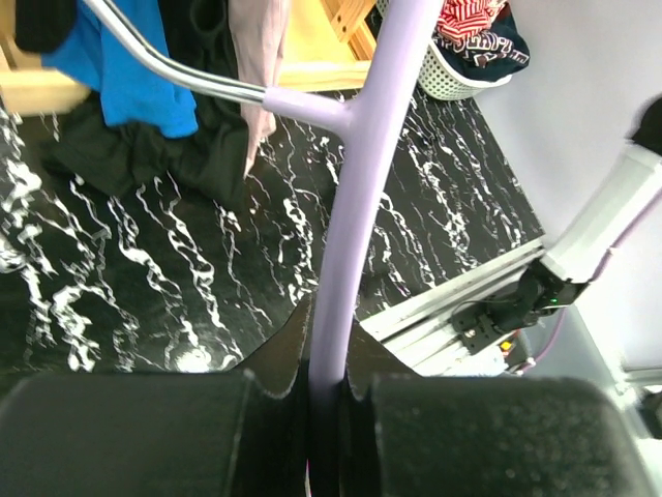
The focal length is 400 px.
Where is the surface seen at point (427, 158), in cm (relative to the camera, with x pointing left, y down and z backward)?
(-18.1, -17.7, -76.5)

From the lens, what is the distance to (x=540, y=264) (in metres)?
0.590

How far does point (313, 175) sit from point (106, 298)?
1.089ft

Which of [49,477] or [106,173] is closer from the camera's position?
[49,477]

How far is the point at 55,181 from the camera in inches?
17.38

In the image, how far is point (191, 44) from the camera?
41.7cm

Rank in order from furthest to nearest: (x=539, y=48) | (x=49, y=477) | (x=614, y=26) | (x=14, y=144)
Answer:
(x=539, y=48), (x=614, y=26), (x=14, y=144), (x=49, y=477)

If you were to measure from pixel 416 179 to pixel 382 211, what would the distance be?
11.6cm

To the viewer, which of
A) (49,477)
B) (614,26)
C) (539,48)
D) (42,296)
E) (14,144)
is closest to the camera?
(49,477)

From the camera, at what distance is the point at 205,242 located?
0.500 m

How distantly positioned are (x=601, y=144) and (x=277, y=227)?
0.653 metres

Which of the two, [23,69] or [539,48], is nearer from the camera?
[23,69]

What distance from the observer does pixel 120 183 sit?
458 millimetres

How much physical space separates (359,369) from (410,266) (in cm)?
58.3

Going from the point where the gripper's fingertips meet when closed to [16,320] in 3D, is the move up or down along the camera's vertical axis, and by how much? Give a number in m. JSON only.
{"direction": "down", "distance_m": 0.046}

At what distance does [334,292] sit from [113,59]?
46.8cm

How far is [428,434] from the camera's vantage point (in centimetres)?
3.4

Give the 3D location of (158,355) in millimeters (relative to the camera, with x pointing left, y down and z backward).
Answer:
(188, 111, -433)

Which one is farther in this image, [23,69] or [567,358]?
[567,358]

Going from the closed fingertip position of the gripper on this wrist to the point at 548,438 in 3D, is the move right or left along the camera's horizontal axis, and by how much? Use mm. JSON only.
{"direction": "right", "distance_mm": 19}

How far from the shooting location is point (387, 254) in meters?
0.636

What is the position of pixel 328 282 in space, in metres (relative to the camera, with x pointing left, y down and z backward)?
(0.001, 0.006, -0.075)

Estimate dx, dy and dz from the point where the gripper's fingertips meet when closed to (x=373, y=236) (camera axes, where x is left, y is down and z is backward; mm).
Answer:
(-67, -44, -487)

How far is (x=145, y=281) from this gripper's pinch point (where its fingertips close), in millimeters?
368

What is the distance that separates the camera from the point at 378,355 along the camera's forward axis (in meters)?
0.087

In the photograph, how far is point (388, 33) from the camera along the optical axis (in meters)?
0.060

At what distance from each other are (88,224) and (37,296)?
0.298ft
